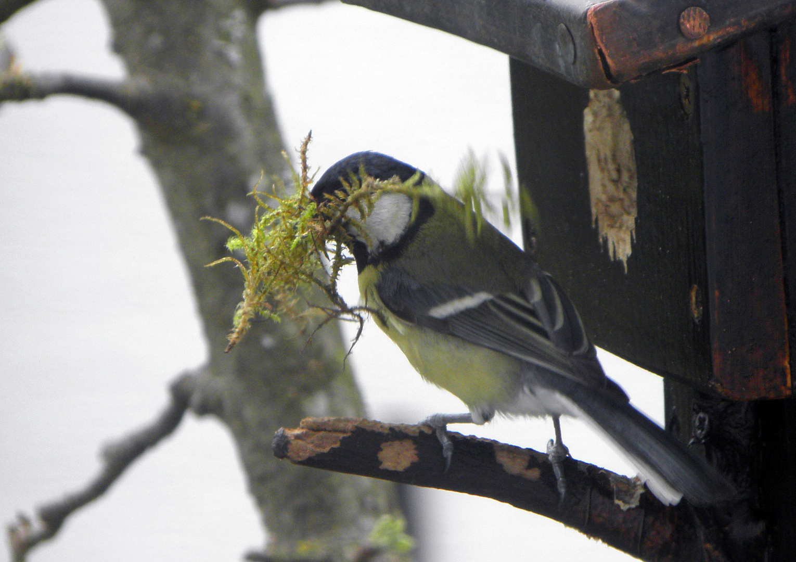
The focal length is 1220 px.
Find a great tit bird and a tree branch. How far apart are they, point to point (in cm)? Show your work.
Great tit bird: pixel (496, 327), depth: about 31.6 cm
Tree branch: pixel (106, 473), depth: about 43.2 cm
Difference in the image plane: about 14.0 cm
Depth difference = 43.2 - 31.6 = 11.6 cm
Straight-line distance = sqrt(difference in the image plane^2 + depth difference^2) = sqrt(14.0^2 + 11.6^2) = 18.2 cm
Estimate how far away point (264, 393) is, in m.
0.424
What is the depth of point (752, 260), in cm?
26.9
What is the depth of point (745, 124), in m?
0.266
